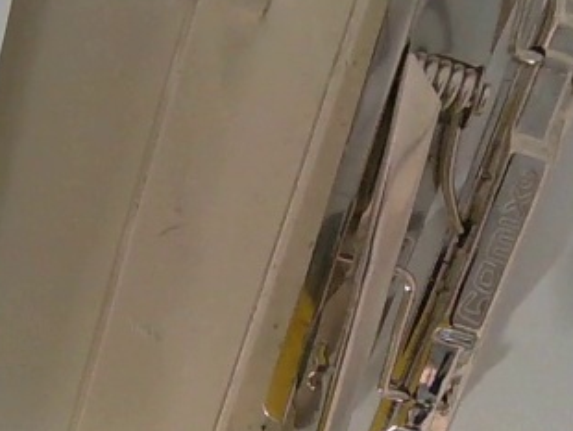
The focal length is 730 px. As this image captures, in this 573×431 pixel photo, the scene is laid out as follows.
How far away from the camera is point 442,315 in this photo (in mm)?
101

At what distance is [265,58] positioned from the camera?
9.5 cm

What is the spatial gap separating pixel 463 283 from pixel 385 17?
0.121 ft

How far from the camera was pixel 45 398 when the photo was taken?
0.329 ft

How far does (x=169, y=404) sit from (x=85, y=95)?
0.143 feet

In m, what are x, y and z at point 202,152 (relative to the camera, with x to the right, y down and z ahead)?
(-0.011, -0.008, 0.097)

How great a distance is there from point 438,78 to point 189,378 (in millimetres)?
52

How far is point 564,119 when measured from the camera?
99 millimetres

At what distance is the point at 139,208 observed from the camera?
3.83 inches

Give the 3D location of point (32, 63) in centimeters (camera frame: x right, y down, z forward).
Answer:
(-3.2, -1.9, 9.3)

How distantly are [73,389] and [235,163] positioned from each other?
3.9cm

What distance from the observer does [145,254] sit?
0.322 ft

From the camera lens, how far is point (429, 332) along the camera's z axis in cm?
10.1

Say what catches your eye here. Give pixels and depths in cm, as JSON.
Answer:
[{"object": "silver metal spine clip", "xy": [472, 276], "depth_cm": 10.0}]

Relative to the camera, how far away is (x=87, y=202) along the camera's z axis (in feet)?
0.317
